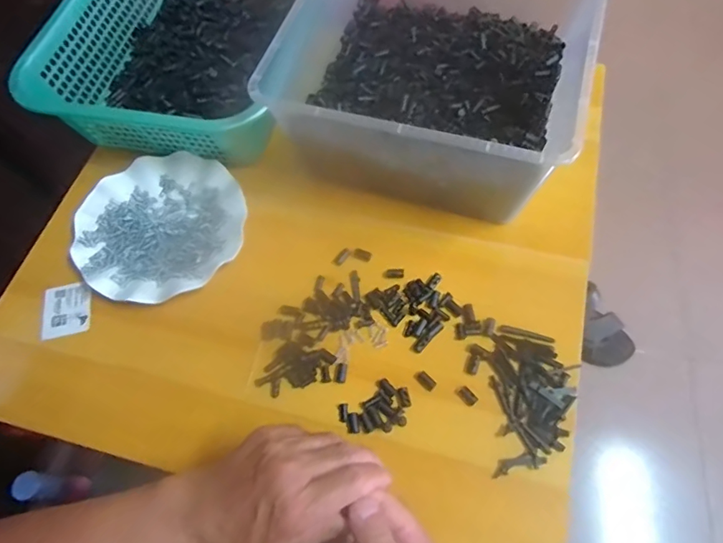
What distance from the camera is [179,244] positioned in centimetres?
53.3

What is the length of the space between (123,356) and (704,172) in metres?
1.303

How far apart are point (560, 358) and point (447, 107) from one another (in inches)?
11.59

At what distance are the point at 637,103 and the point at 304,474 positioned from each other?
1261 millimetres

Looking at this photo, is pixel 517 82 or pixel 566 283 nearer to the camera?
pixel 566 283

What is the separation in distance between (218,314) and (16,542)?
23.2 cm

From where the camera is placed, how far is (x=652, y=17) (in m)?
1.270

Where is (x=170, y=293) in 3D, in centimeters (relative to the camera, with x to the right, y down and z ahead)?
(-19.4, 2.3, 50.1)

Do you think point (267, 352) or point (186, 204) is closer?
point (267, 352)

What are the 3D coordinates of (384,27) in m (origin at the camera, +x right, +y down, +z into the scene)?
(0.029, -0.298, 0.598)

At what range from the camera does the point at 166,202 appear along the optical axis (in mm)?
567

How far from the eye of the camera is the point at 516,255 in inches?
20.53

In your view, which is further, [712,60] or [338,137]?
[712,60]

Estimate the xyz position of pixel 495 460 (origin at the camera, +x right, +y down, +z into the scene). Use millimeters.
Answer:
(118, 166, 428)

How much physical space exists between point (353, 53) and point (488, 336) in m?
0.368

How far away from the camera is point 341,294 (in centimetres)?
50.3

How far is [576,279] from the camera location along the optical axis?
501mm

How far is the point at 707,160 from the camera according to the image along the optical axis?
1.158m

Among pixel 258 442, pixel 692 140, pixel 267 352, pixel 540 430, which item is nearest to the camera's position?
pixel 258 442

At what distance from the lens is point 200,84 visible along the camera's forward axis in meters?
0.602

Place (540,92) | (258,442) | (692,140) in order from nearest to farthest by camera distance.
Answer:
(258,442) < (540,92) < (692,140)

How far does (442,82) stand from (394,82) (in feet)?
0.213

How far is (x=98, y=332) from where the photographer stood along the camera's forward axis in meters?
0.505
